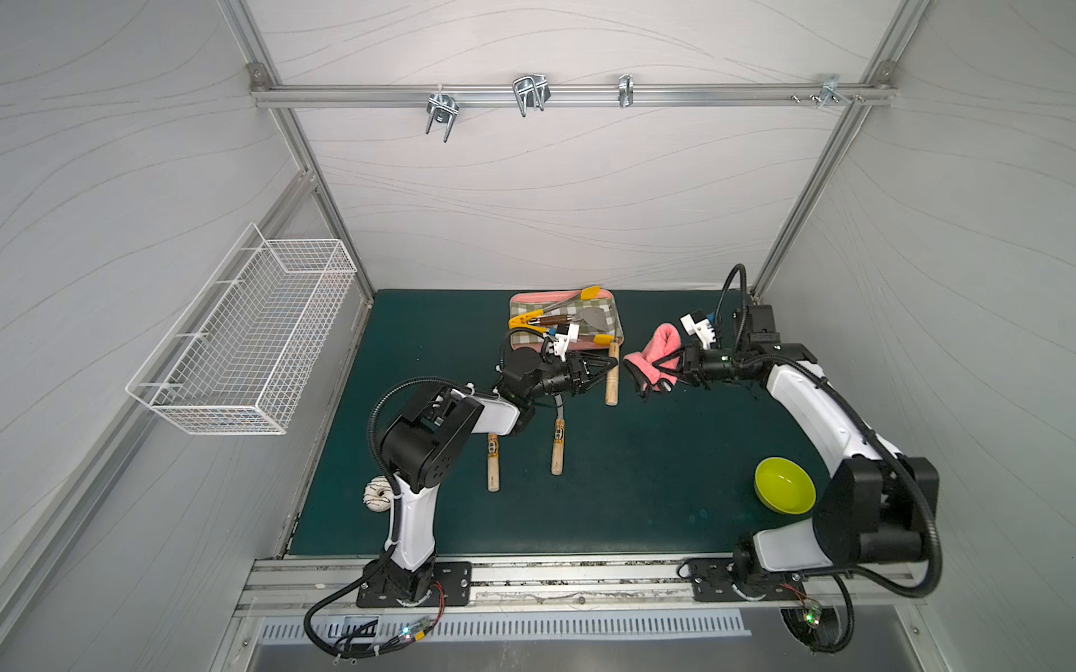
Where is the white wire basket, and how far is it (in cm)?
(241, 350), 69.9 cm
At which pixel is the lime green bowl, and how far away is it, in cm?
(778, 481), 85.6 cm
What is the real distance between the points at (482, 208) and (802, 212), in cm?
81.7
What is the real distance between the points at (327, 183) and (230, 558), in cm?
79.8
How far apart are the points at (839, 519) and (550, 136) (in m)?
0.86
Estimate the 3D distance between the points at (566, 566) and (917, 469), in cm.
57.9
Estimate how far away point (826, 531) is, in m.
0.47
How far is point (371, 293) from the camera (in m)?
1.24
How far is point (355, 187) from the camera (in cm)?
99.3
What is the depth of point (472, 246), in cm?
113.9
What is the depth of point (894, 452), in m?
0.46
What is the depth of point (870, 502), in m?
0.43
